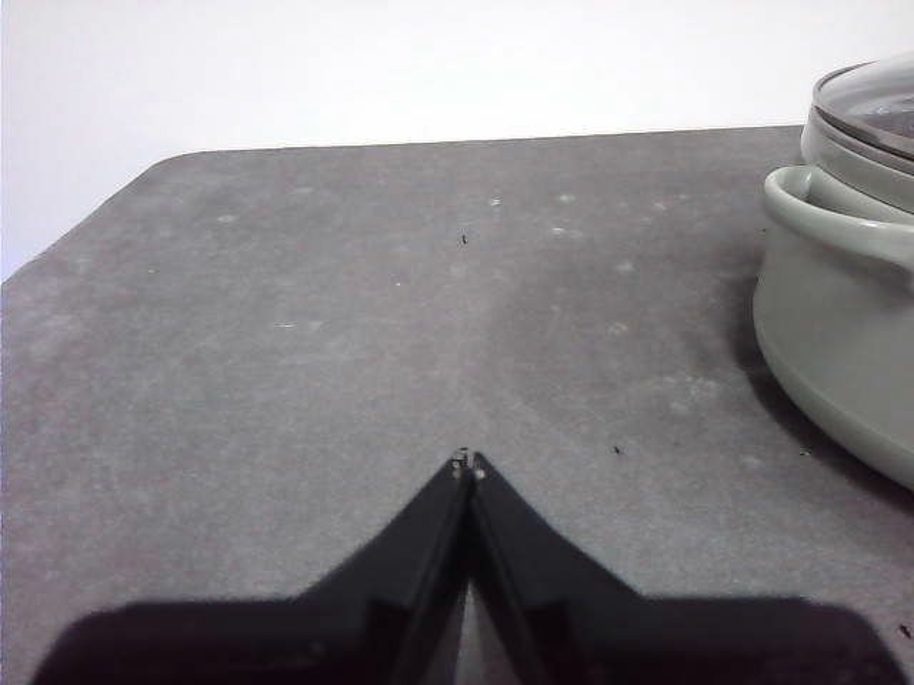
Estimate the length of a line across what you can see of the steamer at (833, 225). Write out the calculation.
Real span ≈ 17.7 cm
Edges: (833, 72), (833, 438)
Span in the image = 438 - 72 = 366 px
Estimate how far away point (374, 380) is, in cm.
35.9
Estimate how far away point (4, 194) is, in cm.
77.8
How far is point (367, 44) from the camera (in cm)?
69.8
